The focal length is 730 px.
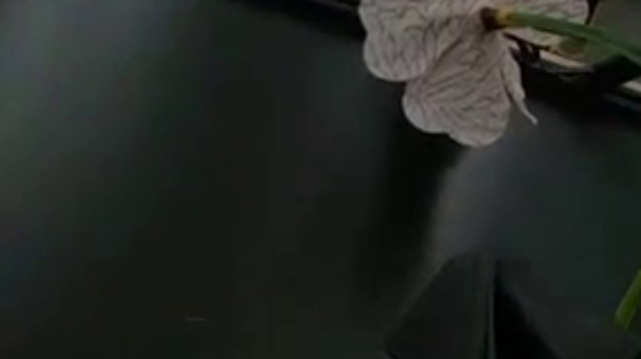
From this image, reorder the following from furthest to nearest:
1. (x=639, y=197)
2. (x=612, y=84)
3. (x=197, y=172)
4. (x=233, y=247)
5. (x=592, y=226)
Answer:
1. (x=612, y=84)
2. (x=639, y=197)
3. (x=592, y=226)
4. (x=197, y=172)
5. (x=233, y=247)

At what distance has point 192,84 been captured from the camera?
53.4 centimetres

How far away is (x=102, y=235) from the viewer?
365 mm

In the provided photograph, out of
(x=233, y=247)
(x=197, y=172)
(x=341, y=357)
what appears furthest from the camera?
(x=197, y=172)

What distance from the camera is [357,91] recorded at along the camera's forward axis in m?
0.60

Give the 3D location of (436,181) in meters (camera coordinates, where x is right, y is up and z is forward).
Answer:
(0.080, -0.001, 0.495)

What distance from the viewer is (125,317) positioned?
0.32m

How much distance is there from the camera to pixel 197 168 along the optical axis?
0.44 meters

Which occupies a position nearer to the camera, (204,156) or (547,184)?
(204,156)

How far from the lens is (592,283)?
1.402ft

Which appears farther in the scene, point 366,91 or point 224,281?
point 366,91

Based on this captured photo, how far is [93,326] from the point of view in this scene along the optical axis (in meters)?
0.31

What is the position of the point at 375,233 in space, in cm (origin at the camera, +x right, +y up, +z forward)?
(3.3, -3.1, 42.1)

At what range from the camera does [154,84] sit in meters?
0.52

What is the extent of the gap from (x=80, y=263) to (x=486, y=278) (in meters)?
0.28

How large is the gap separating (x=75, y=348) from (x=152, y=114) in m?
0.21

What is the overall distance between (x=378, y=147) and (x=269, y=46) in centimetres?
17.2

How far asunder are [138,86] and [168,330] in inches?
9.24

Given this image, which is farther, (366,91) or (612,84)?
(612,84)

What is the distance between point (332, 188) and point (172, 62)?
7.16 inches

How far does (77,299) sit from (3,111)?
168 mm

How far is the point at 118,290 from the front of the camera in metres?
0.33

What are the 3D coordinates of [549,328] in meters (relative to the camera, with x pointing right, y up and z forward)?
(0.025, -0.016, 0.078)
